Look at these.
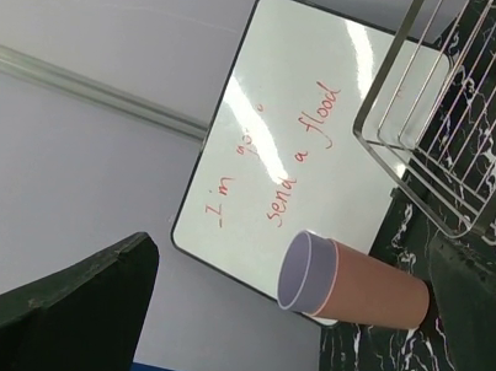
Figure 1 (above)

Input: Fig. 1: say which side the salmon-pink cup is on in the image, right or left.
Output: right
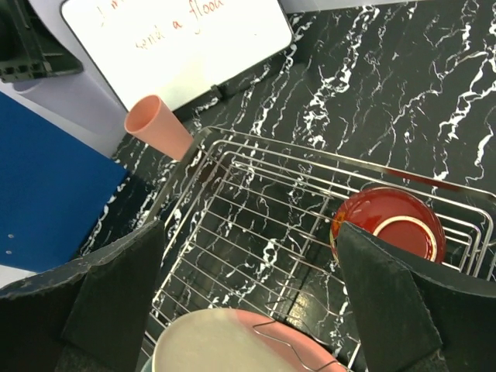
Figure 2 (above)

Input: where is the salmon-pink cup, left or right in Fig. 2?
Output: left
